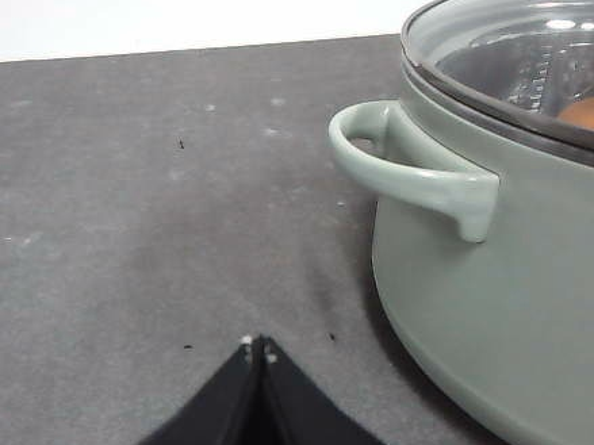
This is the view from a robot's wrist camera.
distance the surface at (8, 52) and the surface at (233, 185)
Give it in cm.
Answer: 43.3cm
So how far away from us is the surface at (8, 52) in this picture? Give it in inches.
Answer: 28.0in
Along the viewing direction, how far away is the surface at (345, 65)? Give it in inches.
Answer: 25.8in
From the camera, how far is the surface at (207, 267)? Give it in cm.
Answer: 36.1cm
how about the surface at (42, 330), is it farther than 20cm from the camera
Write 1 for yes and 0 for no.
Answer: 1
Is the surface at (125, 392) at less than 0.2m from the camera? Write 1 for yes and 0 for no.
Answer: 0
